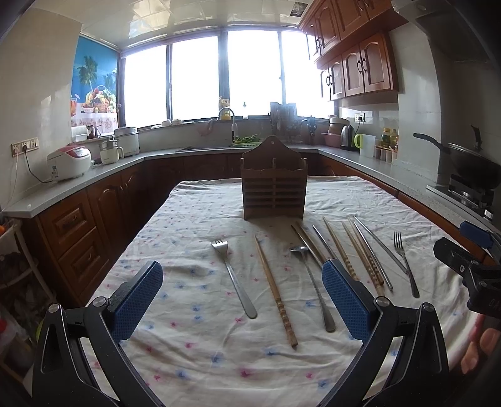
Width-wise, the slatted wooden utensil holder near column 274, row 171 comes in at 14cm.
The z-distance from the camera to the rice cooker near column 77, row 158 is 85cm.
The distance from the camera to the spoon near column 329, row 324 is 18cm.
